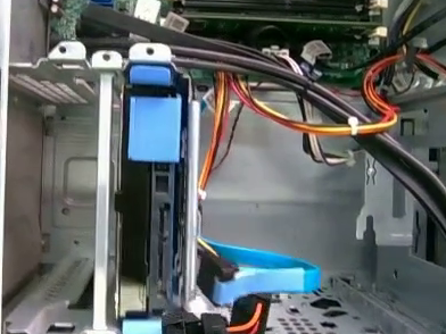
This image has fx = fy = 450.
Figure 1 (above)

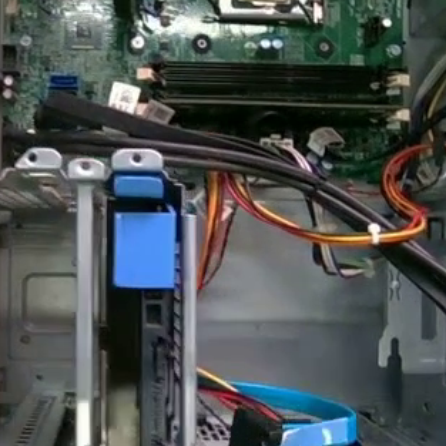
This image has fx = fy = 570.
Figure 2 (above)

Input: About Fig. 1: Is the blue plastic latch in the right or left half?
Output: left
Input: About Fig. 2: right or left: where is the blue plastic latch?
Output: left
